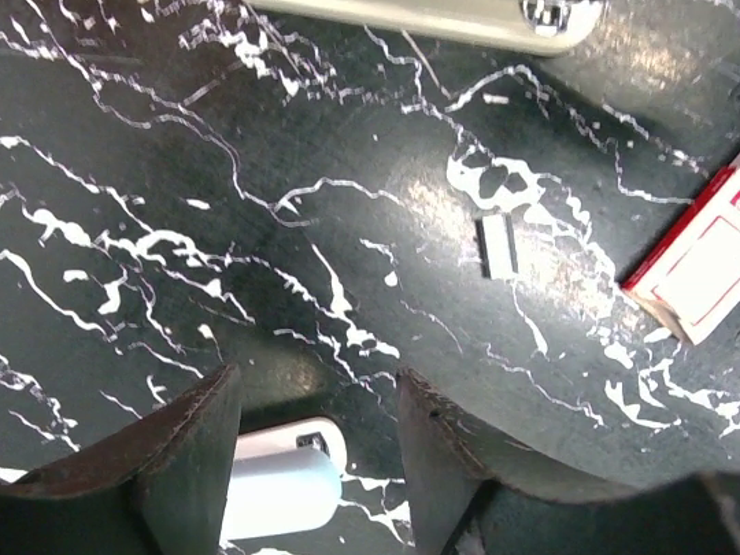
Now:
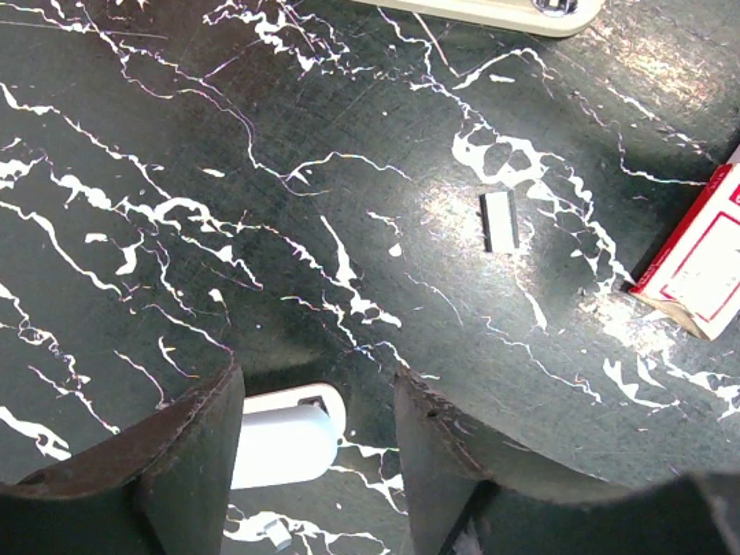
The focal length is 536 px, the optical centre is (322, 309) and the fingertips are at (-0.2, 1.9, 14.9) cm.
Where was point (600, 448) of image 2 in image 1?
[604, 470]
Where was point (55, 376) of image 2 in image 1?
[39, 420]
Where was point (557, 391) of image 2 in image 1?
[559, 415]
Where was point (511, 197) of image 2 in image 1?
[507, 221]
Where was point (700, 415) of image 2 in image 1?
[702, 434]
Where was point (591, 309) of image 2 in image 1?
[591, 331]
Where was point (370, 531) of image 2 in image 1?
out of view
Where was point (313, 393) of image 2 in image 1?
[311, 430]
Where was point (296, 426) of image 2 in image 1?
[295, 472]
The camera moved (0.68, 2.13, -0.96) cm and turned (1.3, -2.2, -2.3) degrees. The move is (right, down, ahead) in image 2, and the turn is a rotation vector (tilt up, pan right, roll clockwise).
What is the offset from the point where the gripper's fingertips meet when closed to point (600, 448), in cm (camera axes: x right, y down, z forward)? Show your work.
In image 1: (604, 470)
Lens distortion: small
Without the rotation = (604, 470) rotated by (-1.3, 2.2, 2.3) degrees = (626, 499)
Shift in y = 499 - 448 = 51 px
Pixels from centre = 499 - 309 = 190 px
Depth = (focal length * move down - pixels from centre * move ahead) / shift = (536 * 2.13 - 190 * (-0.96)) / 51 = (1141.68 - (-182.4)) / 51 = 1324.08 / 51 = 26.0 cm
Right of the camera ~ 13.7 cm
Down from the camera ~ 6.8 cm
From the fingertips = (right, down, depth) - fingertips = (13.7, 6.8, 26.0) - (-0.2, 1.9, 14.9) = (13.9, 4.9, 11.1) cm
Is that point where the fingertips would close? no
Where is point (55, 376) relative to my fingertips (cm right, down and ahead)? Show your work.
In image 1: (39, 420)
Lens distortion: small
Without the rotation = (39, 420) rotated by (-1.3, 2.2, 2.3) degrees = (59, 420)
Shift in y = 420 - 376 = 44 px
Pixels from centre = 420 - 309 = 111 px
Depth = (focal length * move down - pixels from centre * move ahead) / shift = (536 * 2.13 - 111 * (-0.96)) / 44 = (1141.68 - (-106.56)) / 44 = 1248.24 / 44 = 28.4 cm
Right of the camera ~ -14.3 cm
Down from the camera ~ 3.6 cm
From the fingertips = (right, down, depth) - fingertips = (-14.3, 3.6, 28.4) - (-0.2, 1.9, 14.9) = (-14.1, 1.7, 13.5) cm
Is that point where the fingertips would close? no
